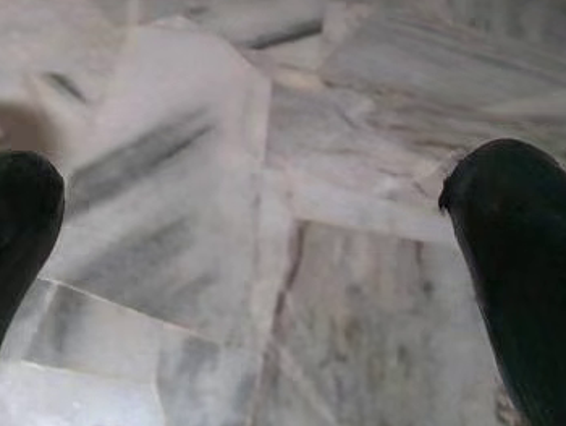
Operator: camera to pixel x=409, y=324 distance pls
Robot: about 99.7 centimeters
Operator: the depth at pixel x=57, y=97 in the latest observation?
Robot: about 116.4 centimeters
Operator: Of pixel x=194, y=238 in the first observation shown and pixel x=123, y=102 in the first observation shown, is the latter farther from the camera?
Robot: yes
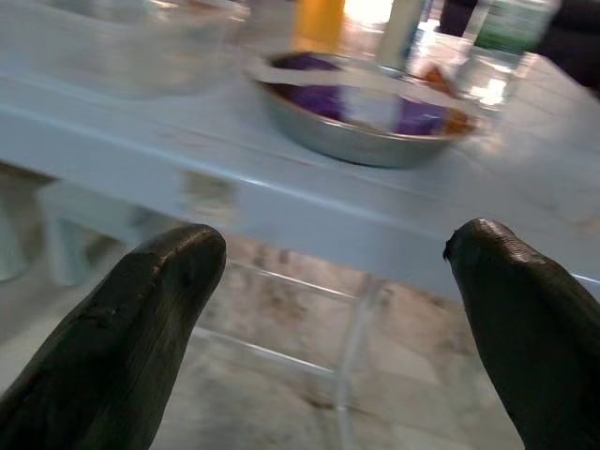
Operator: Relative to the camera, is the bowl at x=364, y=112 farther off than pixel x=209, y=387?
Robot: no
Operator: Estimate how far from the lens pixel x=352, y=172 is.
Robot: about 22.0 centimeters
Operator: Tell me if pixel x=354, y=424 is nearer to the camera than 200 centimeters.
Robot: yes
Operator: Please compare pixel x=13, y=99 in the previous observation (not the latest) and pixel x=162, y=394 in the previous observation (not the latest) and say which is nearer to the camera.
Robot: pixel x=162, y=394 in the previous observation (not the latest)
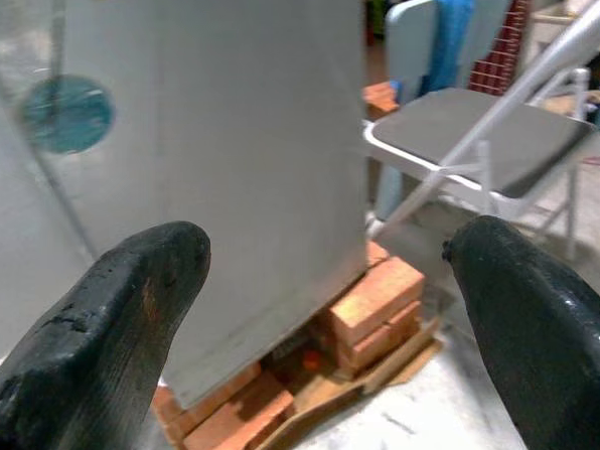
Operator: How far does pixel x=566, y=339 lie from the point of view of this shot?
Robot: about 6.5 centimeters
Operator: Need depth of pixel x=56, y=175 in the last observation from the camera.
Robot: about 37.8 centimeters
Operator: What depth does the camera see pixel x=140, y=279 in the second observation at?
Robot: about 6.7 centimeters
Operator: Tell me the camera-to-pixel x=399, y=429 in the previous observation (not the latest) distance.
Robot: about 87.2 centimeters
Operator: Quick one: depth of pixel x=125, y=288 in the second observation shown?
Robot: about 6.4 centimeters
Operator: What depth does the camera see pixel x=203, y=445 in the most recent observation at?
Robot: about 77.6 centimeters
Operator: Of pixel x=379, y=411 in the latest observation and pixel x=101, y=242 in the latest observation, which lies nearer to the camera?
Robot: pixel x=101, y=242 in the latest observation
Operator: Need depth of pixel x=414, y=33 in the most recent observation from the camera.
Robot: about 94.1 centimeters
